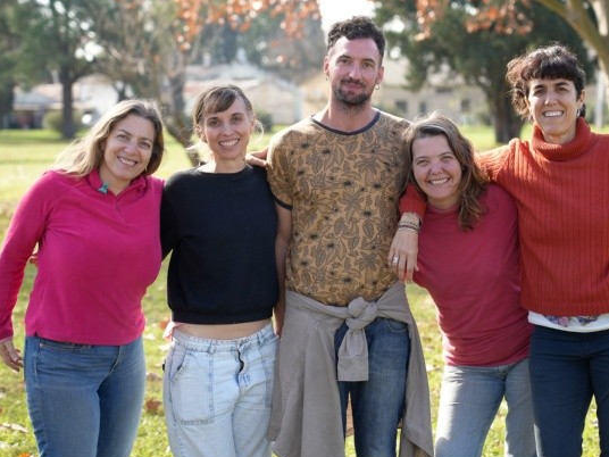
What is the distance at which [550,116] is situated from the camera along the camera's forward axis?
4262 mm

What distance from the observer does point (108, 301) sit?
4.25 metres

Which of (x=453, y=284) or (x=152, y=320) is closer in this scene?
(x=453, y=284)

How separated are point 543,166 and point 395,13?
32400 millimetres

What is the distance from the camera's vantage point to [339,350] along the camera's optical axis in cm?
458

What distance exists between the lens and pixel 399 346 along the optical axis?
4.66 metres

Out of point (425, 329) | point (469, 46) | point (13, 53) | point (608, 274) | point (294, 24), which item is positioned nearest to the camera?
point (608, 274)

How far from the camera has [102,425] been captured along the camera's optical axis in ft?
14.4

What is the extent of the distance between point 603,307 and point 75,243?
2.10 metres

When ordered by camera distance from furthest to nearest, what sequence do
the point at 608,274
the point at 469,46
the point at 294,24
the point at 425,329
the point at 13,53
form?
the point at 13,53 → the point at 469,46 → the point at 294,24 → the point at 425,329 → the point at 608,274

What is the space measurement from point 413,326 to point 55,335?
5.09 feet

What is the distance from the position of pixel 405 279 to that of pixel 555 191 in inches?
28.6

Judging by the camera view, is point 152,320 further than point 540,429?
Yes

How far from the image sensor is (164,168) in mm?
28159

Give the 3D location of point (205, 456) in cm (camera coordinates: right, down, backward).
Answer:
(-42, 95, -446)

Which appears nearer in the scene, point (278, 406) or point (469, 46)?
point (278, 406)

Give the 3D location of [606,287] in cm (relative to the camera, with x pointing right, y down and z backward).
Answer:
(120, 23, -418)

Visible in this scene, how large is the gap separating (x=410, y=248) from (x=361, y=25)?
107cm

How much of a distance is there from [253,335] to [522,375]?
1.16 m

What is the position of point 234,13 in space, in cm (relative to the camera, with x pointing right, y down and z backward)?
(-140, -432, -2133)

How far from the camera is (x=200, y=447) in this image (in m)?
4.46

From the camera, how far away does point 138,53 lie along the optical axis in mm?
44039

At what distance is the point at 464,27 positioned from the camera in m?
34.1
